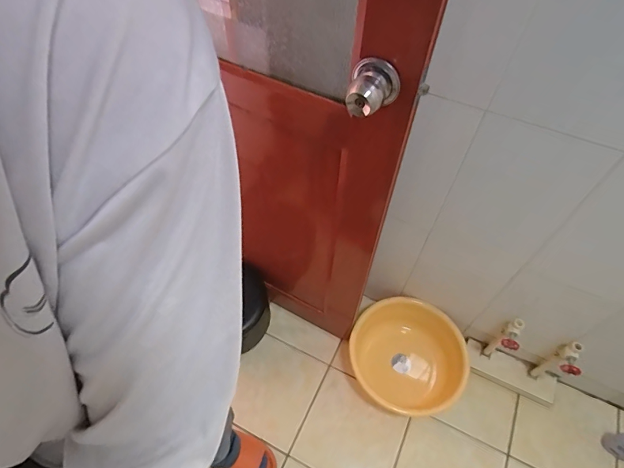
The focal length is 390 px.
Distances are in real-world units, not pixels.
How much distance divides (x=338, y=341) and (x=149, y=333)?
1.27m

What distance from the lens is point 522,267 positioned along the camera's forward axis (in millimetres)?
1054

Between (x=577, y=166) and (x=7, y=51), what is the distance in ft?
2.99

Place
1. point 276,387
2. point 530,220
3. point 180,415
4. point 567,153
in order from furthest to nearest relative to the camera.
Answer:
point 276,387, point 530,220, point 567,153, point 180,415

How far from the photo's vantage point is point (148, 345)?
0.20 metres

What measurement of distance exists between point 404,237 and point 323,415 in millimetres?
650

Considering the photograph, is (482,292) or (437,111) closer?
(437,111)

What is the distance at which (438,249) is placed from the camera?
1.21m

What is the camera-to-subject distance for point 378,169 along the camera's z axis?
0.74 metres

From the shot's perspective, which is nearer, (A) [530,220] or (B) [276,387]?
(A) [530,220]

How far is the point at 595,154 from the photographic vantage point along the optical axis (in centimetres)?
72.9

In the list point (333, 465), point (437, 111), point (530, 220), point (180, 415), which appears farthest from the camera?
point (333, 465)

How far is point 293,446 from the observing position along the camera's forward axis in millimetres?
1233

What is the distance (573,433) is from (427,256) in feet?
2.50

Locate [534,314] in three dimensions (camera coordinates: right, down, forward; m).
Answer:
(0.654, 0.238, 1.138)

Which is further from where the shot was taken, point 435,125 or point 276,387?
point 276,387

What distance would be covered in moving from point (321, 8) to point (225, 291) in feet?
3.70

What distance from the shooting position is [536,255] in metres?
1.00

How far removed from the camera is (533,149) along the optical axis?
79.6cm

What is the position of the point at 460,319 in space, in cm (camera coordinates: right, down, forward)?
(51.5, 29.4, 134.1)

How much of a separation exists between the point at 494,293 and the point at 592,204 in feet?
1.45

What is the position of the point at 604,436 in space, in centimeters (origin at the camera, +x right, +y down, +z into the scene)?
(93.0, 64.3, 122.9)

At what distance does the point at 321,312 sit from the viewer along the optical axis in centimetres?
137.0
